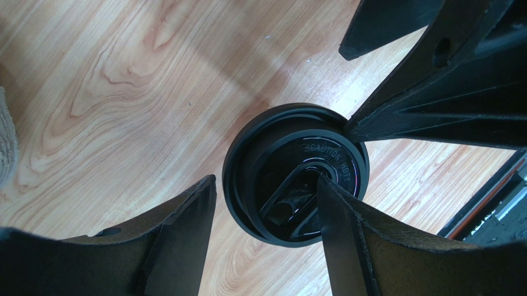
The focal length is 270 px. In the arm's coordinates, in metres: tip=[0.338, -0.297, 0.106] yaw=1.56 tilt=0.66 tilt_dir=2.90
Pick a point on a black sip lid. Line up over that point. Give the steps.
Black sip lid: at (260, 160)
Where the gripper would land: (265, 184)
Gap right in the picture ≈ -0.005 m
Gap up in the picture ≈ 0.017 m
Picture right, in the arm's axes = (cos(yaw), sin(yaw)) = (cos(1.56), sin(1.56)) = (0.011, 1.000)
Picture up, in the arm's axes = (-sin(yaw), cos(yaw)) = (-1.000, 0.011)
Move = gap right × picture right + gap up × picture up = -0.005 × (0.011, 1.000) + 0.017 × (-1.000, 0.011) = (-0.017, -0.005) m
New position = tip + move = (0.338, -0.297) + (-0.017, -0.005) = (0.321, -0.302) m
Length of the move = √((-0.017)² + (-0.005)²) = 0.018 m
Lined up to begin with (within 0.02 m)? 0.018 < 0.02, so yes
